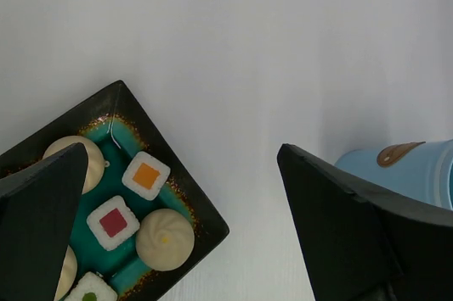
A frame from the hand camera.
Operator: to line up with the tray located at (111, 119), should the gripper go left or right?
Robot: Left.
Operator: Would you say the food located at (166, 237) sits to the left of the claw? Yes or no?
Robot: Yes.
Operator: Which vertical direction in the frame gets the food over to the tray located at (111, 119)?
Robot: Up.
